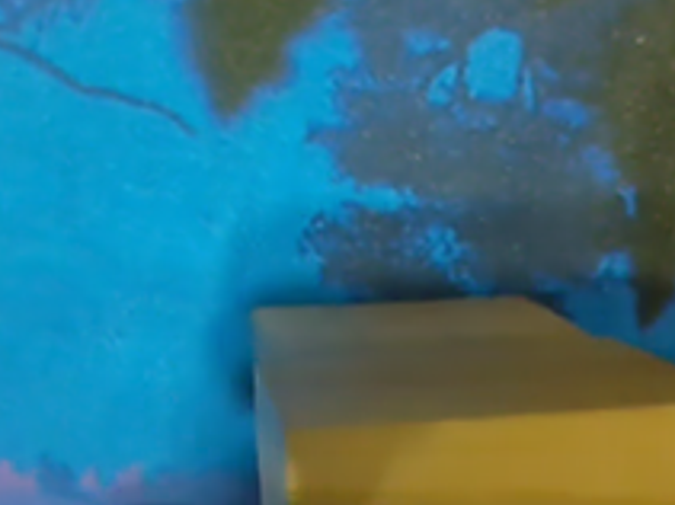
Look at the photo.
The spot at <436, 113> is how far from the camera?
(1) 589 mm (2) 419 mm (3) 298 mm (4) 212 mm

(3)

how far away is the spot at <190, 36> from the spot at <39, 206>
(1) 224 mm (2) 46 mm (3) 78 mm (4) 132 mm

(2)

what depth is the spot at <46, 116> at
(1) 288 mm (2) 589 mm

(1)

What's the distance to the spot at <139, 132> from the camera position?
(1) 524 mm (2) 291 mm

(2)

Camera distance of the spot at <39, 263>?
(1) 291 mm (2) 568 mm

(1)

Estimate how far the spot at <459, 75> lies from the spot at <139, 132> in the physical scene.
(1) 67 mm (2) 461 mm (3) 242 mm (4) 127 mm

(1)

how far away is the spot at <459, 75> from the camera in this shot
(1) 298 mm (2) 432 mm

(1)

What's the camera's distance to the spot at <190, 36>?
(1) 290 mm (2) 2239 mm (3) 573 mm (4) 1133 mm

(1)

